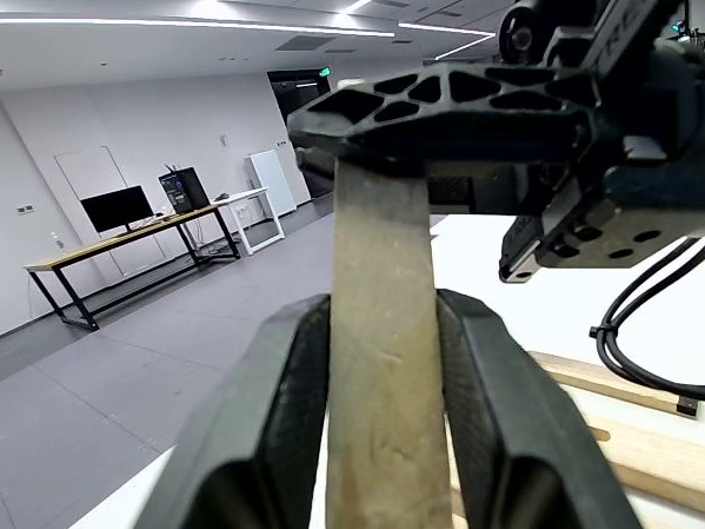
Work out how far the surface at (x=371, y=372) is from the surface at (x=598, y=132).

8.5 centimeters.

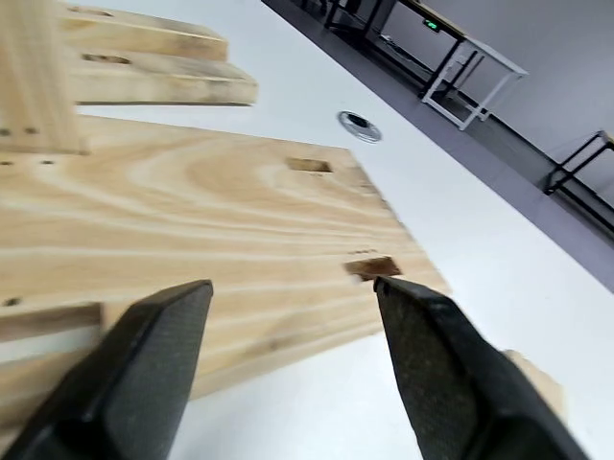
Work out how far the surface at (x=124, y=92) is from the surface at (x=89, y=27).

6.4 centimeters.

